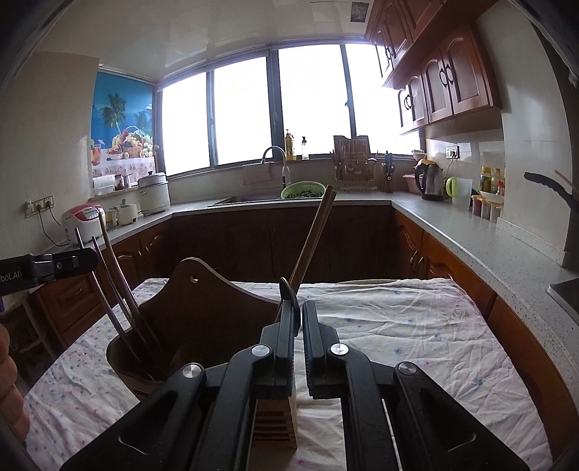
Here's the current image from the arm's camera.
Q1. Which is nearer to us in this shot, the spot at [269, 404] or the spot at [305, 119]?
A: the spot at [269, 404]
B: the spot at [305, 119]
A1. A

Q2. Which is nearer to us in this shot, the spot at [317, 76] or the spot at [353, 219]?
A: the spot at [317, 76]
B: the spot at [353, 219]
A2. B

Q3. Which is nearer to us in this shot, the spot at [255, 115] or the spot at [440, 90]?
A: the spot at [255, 115]
B: the spot at [440, 90]
A3. B

Q4. From the camera, how far is the spot at [318, 376]?
A: 0.04 m
B: 0.02 m
C: 0.07 m
D: 0.01 m
A4. C

Q5. How far would I have to move to get from the spot at [317, 76] to the spot at [353, 219] in a straight line?
A: 4.67 m
B: 1.45 m
C: 2.60 m
D: 8.39 m
A5. B

Q6. how far between the spot at [440, 90] and the spot at [269, 404]
A: 2.24 m
B: 1.34 m
A6. B

